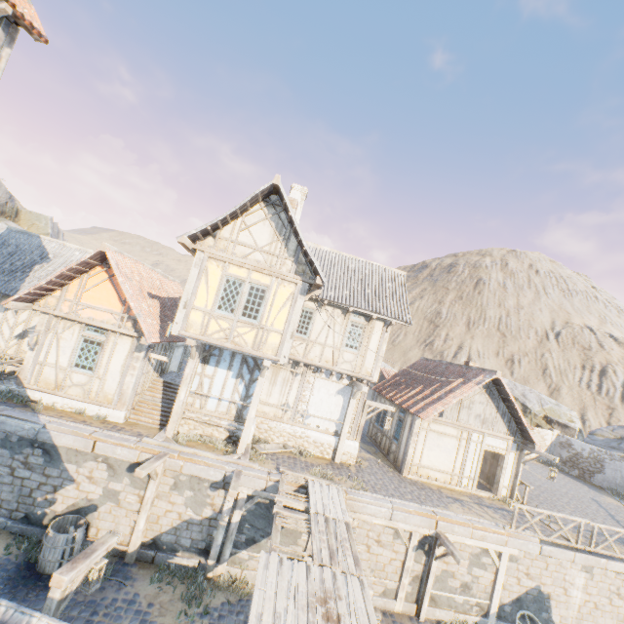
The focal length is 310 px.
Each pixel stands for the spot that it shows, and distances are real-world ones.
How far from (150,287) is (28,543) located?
31.5ft

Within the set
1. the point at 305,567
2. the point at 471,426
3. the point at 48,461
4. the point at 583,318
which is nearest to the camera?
the point at 305,567

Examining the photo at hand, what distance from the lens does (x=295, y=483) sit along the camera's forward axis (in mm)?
10883

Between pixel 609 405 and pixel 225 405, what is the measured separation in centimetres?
5823

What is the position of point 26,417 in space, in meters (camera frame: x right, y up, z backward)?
(-9.22, -3.42, -10.09)

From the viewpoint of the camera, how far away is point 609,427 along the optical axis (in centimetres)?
3095

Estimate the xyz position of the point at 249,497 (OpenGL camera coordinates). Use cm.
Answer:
(-215, -636, -1069)

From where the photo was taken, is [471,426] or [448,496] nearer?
[448,496]

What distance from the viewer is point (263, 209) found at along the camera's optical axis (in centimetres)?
1126

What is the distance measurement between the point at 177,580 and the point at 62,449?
5.52m

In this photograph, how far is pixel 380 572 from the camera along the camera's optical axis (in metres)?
11.1

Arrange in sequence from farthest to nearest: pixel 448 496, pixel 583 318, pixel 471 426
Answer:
pixel 583 318
pixel 471 426
pixel 448 496

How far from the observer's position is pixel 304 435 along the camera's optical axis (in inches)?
570

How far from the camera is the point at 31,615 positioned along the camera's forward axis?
4.54m

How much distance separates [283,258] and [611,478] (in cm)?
3262

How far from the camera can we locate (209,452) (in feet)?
36.2

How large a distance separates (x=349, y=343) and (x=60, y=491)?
38.2 feet

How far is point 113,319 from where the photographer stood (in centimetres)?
1213

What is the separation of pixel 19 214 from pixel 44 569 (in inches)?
1666

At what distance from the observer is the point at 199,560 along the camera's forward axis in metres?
10.4

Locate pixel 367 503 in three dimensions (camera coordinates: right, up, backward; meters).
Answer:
(1.96, -6.83, -11.12)

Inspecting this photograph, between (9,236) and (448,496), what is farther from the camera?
(9,236)

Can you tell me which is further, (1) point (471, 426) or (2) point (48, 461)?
(1) point (471, 426)
